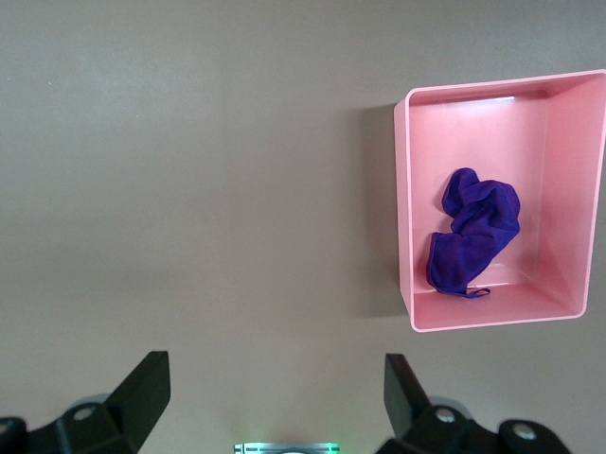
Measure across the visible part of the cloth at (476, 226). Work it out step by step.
Real size ≈ 18.1 cm
Edge pixels: (457, 294), (491, 179)
Size in the image = √((491 − 457)² + (294 − 179)²) = 120 px
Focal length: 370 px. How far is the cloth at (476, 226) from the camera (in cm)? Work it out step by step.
Distance from the camera = focal length × real size / size in the image = 370 × 18.1 / 120 = 55.8 cm
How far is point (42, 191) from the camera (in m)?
0.560
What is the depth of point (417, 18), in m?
0.498
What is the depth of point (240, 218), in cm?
57.1
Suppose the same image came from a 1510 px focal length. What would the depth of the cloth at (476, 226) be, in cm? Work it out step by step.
Distance from the camera = focal length × real size / size in the image = 1510 × 18.1 / 120 = 227.8 cm
